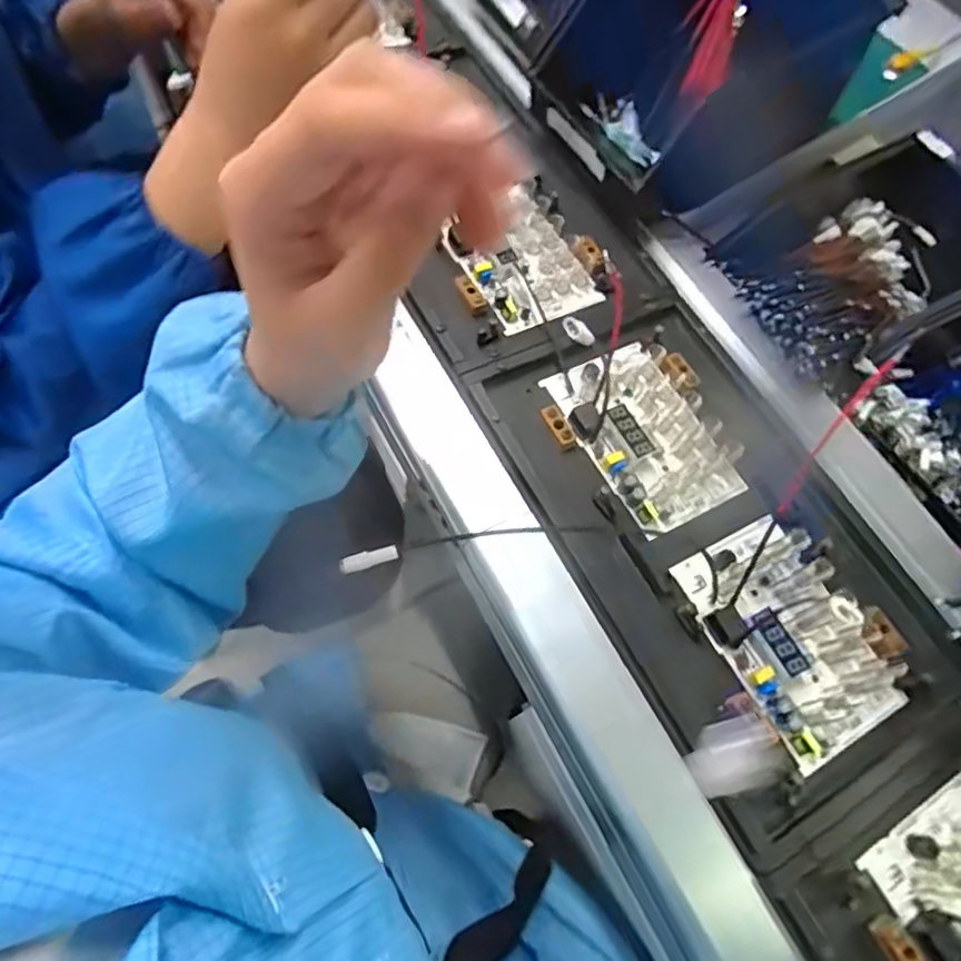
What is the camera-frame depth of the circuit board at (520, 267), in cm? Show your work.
Edge pixels: (514, 189), (584, 309)
Physical size across the line of sight ≈ 10.9 cm
Size in the image = √((584 − 514)² + (309 − 189)²) = 139 px
Focal length ≈ 640 px
Distance from the camera = focal length × physical size / size in the image = 640 × 10.9 / 139 = 50.2 cm
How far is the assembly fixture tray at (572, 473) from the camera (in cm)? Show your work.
Edge pixels: (534, 341), (666, 570)
Physical size across the line of sight ≈ 18.4 cm
Size in the image = √((666 − 534)² + (570 − 341)²) = 264 px
Distance from the camera = focal length × physical size / size in the image = 640 × 18.4 / 264 = 44.6 cm
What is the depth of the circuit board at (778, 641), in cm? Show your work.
Edge pixels: (749, 525), (749, 791)
Physical size across the line of sight ≈ 16.3 cm
Size in the image = 791 − 525 = 266 px
Distance from the camera = focal length × physical size / size in the image = 640 × 16.3 / 266 = 39.2 cm
